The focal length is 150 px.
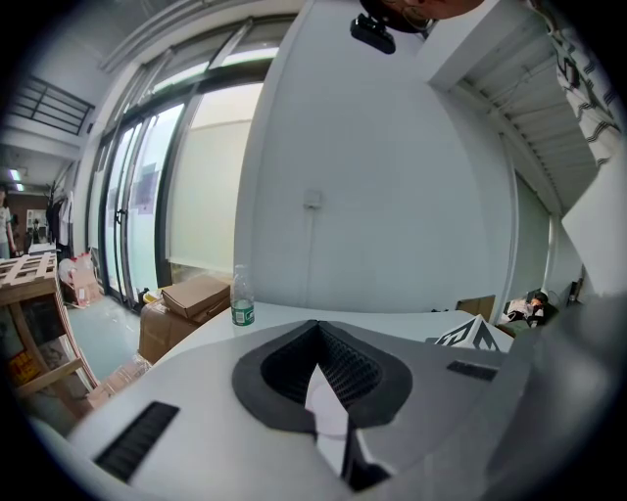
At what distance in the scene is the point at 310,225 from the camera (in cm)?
68.0

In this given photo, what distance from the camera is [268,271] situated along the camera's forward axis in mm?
689

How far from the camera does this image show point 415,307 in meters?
0.724

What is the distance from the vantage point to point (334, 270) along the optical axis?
0.698m

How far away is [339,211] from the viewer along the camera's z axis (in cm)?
67.8

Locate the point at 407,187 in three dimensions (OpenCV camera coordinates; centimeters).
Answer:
(48.5, -32.5, 67.4)

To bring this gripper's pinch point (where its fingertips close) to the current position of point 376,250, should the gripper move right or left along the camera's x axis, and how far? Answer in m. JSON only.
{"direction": "right", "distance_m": 0.296}

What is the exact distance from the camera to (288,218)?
0.674 m

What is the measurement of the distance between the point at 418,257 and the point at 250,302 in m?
0.817

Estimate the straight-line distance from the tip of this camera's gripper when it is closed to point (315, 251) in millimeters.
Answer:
581

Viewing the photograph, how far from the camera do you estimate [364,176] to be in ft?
2.183

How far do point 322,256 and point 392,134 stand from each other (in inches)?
30.71

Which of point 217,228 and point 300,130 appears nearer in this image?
point 300,130

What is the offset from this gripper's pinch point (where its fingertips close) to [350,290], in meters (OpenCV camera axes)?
(0.166, 0.152, 0.596)

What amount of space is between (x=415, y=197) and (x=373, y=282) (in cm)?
51.0

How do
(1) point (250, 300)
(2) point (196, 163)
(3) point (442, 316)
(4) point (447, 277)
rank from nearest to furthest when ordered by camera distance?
(1) point (250, 300) → (3) point (442, 316) → (4) point (447, 277) → (2) point (196, 163)

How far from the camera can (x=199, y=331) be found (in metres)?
0.353

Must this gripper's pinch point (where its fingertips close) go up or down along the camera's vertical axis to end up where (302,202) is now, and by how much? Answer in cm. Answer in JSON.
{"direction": "up", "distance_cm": 27.2}

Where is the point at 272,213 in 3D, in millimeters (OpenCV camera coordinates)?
(-198, -165, 669)

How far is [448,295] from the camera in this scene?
2.385ft

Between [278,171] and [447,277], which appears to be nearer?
[278,171]

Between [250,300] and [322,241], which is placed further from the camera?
[322,241]

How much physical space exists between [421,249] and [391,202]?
0.309 metres

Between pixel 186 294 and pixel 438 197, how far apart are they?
4.375 ft

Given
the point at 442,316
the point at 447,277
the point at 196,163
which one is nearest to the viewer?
the point at 442,316

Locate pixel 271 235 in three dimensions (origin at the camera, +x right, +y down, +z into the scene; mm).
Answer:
(-202, -64, 677)

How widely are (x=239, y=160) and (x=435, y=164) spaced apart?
1308mm
